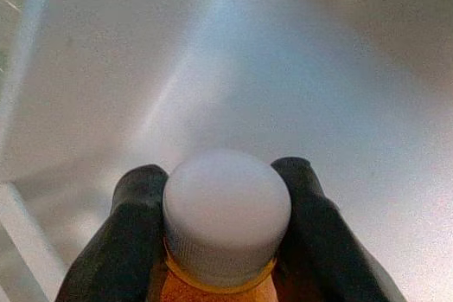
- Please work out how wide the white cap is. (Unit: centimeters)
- 2.5cm
